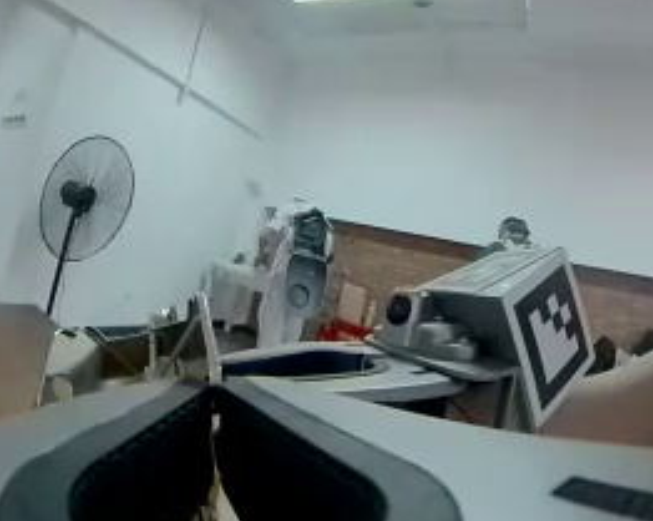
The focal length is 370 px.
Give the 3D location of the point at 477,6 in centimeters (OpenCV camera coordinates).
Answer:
(140.1, -203.4, 274.9)

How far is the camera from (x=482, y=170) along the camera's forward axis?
10.776 feet

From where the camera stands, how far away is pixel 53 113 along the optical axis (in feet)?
5.645

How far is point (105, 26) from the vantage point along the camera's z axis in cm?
181.1

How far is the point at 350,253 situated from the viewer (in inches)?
144.35

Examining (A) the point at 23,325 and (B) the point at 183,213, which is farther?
(B) the point at 183,213

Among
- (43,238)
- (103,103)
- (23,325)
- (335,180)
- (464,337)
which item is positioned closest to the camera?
(464,337)

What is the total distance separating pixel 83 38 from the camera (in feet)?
5.682

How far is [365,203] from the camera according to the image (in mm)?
3579

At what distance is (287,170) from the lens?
3.807m

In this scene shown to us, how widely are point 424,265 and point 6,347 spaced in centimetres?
326.8

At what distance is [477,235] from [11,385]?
11.064ft

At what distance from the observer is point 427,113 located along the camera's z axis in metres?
3.425

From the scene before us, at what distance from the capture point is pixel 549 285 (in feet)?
0.598

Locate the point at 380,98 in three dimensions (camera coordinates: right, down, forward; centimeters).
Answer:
(58.8, -157.1, 356.0)

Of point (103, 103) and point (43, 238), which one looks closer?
point (43, 238)

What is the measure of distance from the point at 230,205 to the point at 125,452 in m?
3.575

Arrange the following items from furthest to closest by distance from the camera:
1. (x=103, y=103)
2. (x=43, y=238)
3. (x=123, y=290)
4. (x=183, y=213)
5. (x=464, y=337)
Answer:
(x=183, y=213) → (x=123, y=290) → (x=103, y=103) → (x=43, y=238) → (x=464, y=337)

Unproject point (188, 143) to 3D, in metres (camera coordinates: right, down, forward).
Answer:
(-1.116, -0.957, 2.808)

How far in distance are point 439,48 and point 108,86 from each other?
310.0 centimetres

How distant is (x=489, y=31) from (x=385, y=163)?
1581mm

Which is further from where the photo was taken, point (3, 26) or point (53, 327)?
point (3, 26)

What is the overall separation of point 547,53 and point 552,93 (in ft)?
1.302
